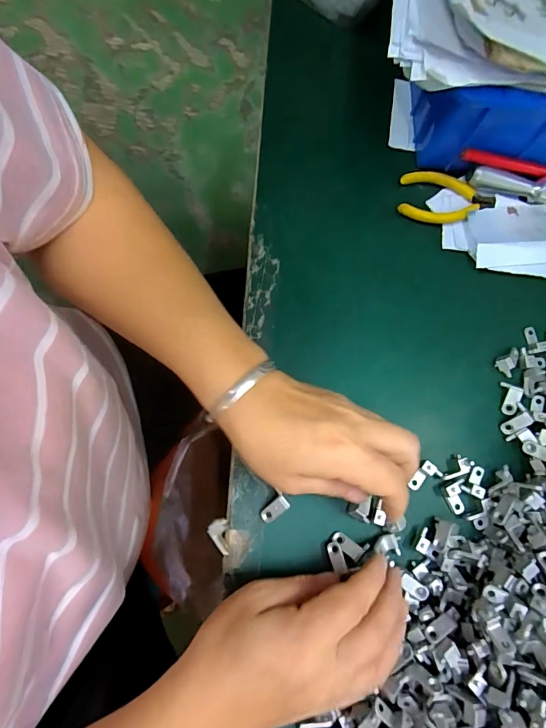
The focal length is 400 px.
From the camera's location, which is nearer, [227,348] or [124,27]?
[227,348]

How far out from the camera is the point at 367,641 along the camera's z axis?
227 millimetres

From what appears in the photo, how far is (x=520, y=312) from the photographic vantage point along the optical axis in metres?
0.336

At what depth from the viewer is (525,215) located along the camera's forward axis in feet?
1.123

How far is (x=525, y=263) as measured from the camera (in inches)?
13.21

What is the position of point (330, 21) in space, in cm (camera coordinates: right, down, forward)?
(5.6, -33.2, 38.4)

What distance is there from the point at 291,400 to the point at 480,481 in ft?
0.570

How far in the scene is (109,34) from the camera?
1306 mm

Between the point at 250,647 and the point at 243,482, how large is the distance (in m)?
0.103

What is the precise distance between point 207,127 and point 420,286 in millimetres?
1190

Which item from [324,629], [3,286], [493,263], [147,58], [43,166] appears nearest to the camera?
[3,286]

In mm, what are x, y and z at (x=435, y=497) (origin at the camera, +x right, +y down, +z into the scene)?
(123, 101, 301)

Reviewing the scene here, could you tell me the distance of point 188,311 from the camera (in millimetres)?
243

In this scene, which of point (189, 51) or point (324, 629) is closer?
point (324, 629)

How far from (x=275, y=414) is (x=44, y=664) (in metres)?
0.205

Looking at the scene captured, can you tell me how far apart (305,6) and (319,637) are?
1.725 ft

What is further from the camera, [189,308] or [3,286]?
[189,308]

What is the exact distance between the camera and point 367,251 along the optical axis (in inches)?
13.29

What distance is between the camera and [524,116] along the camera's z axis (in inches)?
11.55

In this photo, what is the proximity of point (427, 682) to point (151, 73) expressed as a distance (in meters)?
1.622

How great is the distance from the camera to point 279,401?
235 millimetres

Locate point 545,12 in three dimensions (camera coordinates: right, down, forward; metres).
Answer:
(0.182, -0.235, 0.265)

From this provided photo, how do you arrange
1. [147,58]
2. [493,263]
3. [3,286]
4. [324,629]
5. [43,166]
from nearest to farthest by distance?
[3,286]
[43,166]
[324,629]
[493,263]
[147,58]
